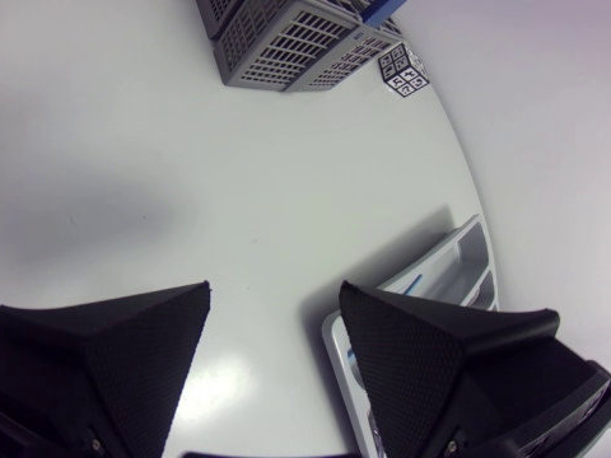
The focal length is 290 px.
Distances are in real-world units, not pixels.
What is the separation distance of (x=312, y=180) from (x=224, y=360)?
178 millimetres

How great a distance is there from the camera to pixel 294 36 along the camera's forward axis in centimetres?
18.8

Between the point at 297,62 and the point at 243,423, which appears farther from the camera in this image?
the point at 297,62

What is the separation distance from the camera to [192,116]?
0.685 feet

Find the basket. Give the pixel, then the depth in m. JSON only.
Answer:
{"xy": [284, 40], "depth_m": 0.189}

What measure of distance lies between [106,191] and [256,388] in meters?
0.18

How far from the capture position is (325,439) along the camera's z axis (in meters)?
0.22

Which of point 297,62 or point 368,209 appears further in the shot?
point 368,209

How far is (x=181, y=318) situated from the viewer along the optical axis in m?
0.09

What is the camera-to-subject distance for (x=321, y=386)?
9.20 inches

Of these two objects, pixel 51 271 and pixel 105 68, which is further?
pixel 105 68

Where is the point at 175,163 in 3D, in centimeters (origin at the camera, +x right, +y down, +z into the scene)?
(-9.5, -4.8, 19.3)

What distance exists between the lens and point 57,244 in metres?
0.13

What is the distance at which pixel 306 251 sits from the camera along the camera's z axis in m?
0.25

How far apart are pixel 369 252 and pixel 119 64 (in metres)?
0.30

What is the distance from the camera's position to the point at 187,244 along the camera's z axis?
7.44 inches

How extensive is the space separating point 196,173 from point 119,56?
0.424ft

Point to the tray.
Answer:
[430, 272]

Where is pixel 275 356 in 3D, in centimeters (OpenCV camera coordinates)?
(-2.2, 10.2, 21.3)
